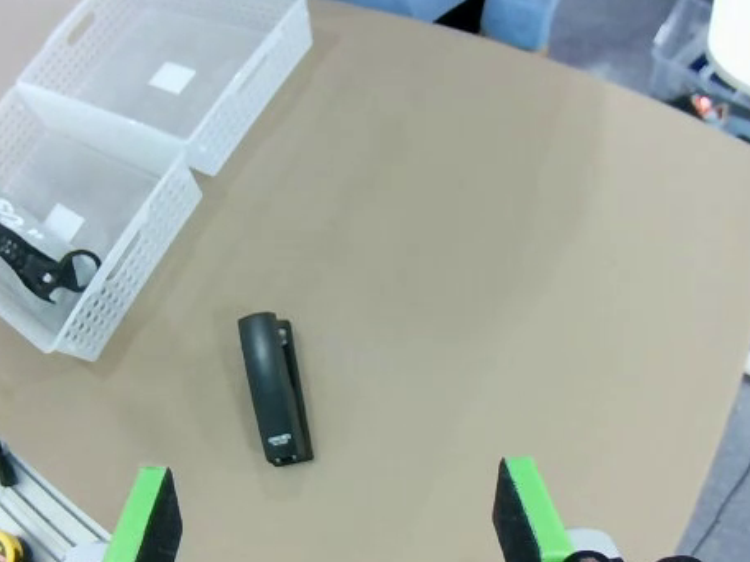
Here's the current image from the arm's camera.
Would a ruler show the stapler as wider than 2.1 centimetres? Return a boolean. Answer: true
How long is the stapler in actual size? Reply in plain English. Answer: Best guess, 11.6 centimetres.
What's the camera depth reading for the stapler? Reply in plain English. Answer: 43.9 centimetres.
